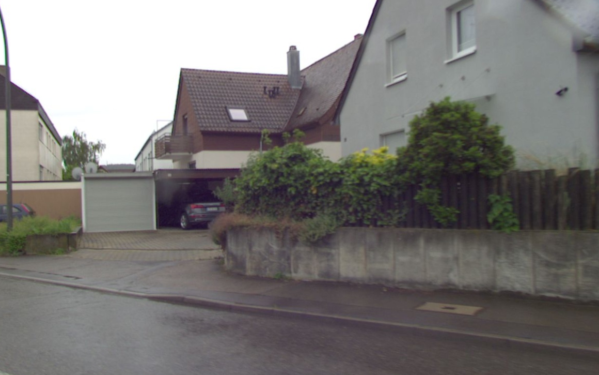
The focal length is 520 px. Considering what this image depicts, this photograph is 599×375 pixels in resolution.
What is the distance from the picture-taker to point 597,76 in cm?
1010

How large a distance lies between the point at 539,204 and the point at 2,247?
1403cm

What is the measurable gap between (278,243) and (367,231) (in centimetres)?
178

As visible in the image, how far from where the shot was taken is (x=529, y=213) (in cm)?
744

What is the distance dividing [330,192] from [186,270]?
3531 mm

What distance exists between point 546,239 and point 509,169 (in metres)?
1.04

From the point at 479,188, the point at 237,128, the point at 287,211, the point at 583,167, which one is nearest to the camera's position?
the point at 583,167

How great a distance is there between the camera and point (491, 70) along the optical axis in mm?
11760

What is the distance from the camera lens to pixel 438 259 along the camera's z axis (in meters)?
8.04

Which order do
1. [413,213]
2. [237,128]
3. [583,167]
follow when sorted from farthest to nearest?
[237,128], [413,213], [583,167]

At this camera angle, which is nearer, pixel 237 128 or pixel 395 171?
pixel 395 171

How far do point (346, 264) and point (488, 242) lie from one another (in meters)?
2.27

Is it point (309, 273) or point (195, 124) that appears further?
point (195, 124)

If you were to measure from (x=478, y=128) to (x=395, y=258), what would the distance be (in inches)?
89.1

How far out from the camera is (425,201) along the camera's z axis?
26.9 ft

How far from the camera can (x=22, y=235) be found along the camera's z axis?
47.5 ft

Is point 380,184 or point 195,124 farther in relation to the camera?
point 195,124

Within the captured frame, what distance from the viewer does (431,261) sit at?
318 inches

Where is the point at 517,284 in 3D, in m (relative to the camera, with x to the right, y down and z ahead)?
(2.97, 1.29, 7.44)

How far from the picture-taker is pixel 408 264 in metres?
8.27

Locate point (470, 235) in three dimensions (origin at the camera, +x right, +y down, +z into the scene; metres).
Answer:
(2.46, 0.67, 7.80)

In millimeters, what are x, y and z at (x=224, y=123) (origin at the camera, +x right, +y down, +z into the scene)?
(-3875, -3217, 26393)

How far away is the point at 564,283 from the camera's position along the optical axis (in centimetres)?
719
